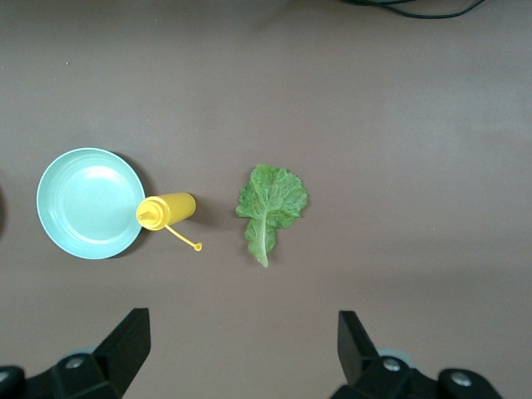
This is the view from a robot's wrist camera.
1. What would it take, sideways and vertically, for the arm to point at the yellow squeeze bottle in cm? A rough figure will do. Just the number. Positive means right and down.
-14, -1
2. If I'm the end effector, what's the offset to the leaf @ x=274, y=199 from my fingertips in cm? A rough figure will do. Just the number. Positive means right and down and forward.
+3, -2, +39
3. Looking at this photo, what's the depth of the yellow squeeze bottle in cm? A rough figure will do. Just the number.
43
